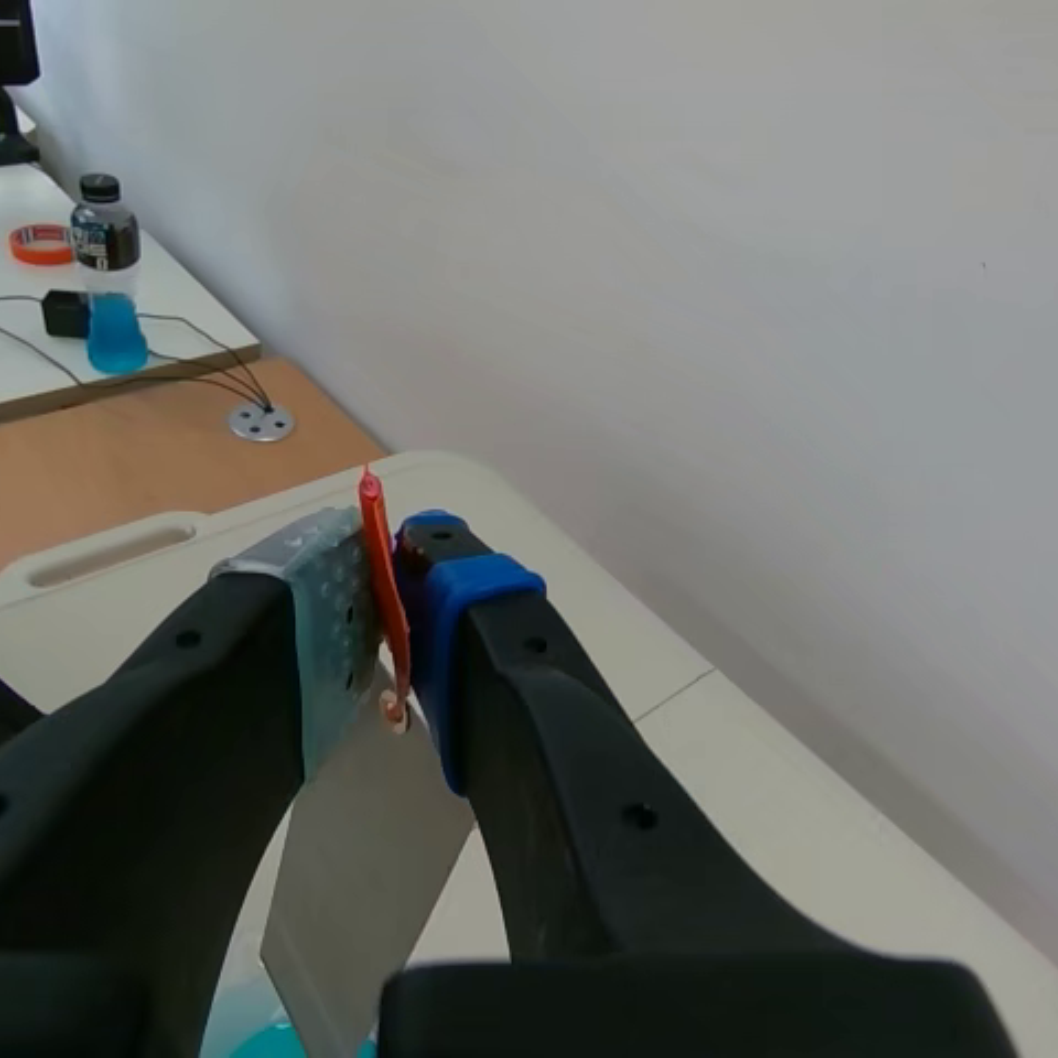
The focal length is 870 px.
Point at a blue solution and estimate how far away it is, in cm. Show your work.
Position in the image: (117, 351)
Endpoints: (117, 294), (117, 373)
Apparent span = 373 - 294 = 79 px
Actual span ≈ 9.3 cm
Depth = focal length × actual span / apparent span = 870 × 9.3 / 79 = 102.4 cm
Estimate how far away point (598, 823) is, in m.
0.065
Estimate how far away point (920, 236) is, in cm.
49.7
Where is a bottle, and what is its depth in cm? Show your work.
Position in the image: (102, 221)
Endpoints: (99, 176), (121, 371)
Apparent span = √((121 - 99)² + (371 - 176)²) = 196 px
Actual span ≈ 22.4 cm
Depth = focal length × actual span / apparent span = 870 × 22.4 / 196 = 99.4 cm
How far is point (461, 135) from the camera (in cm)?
75.5
